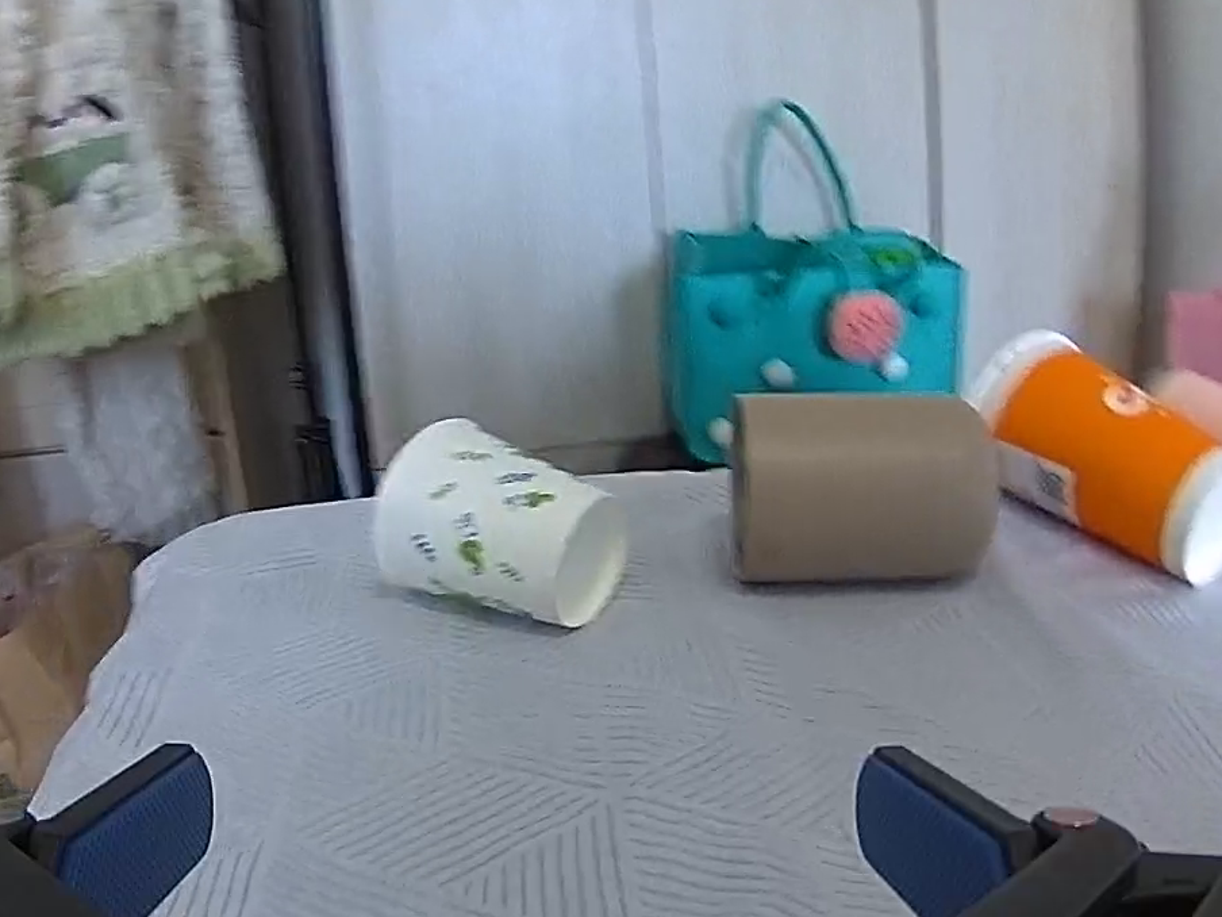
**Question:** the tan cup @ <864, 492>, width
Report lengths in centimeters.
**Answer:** The true width of the tan cup @ <864, 492> is 7.5 cm.

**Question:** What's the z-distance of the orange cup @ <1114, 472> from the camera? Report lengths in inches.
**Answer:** The range from the camera to the orange cup @ <1114, 472> is 15.1 in.

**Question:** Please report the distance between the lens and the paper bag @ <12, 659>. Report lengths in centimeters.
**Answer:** Along the camera's viewing axis, the paper bag @ <12, 659> is 90.0 cm out.

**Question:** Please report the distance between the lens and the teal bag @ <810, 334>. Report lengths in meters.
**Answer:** In camera coordinates, the teal bag @ <810, 334> has a depth of 0.919 m.

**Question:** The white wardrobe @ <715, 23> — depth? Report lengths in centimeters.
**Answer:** From where the picture was taken, the white wardrobe @ <715, 23> is about 99.0 cm away.

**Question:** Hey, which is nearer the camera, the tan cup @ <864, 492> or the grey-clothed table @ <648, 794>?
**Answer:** Of the tan cup @ <864, 492> and the grey-clothed table @ <648, 794>, the lower depth value goes to the grey-clothed table.

